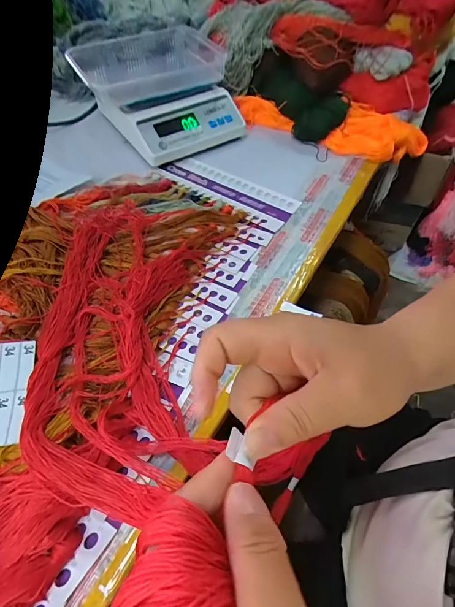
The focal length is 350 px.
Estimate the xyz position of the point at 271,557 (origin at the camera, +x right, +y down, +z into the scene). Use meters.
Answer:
(0.016, 0.091, 0.127)

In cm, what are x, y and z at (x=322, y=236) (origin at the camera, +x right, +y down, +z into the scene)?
(13.2, -9.3, 49.1)

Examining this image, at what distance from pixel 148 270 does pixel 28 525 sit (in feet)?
0.836

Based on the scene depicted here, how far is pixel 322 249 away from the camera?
480 mm

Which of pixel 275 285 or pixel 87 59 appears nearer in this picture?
pixel 275 285

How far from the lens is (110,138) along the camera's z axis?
26.14 inches

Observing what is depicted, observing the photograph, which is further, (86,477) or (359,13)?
(359,13)

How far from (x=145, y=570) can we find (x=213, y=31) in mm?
812

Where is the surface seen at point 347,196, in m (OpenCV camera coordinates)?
(0.184, -0.164, 0.538)

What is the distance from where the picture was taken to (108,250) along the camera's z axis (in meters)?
0.430

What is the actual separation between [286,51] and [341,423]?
0.667 m

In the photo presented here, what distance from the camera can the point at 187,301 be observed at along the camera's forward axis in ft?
1.405

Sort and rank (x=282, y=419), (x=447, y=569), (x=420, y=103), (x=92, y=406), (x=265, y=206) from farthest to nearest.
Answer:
(x=420, y=103)
(x=265, y=206)
(x=92, y=406)
(x=447, y=569)
(x=282, y=419)

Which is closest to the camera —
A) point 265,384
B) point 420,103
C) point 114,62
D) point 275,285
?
point 265,384

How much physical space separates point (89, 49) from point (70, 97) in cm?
10.1

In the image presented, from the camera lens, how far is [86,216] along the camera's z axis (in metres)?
0.455

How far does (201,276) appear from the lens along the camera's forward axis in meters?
0.449

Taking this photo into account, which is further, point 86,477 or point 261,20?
point 261,20

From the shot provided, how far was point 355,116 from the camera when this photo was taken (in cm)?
61.6

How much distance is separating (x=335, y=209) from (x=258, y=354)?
1.321ft

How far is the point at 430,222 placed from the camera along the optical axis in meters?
1.230

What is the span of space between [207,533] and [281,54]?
726 millimetres

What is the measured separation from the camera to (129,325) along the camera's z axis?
366mm
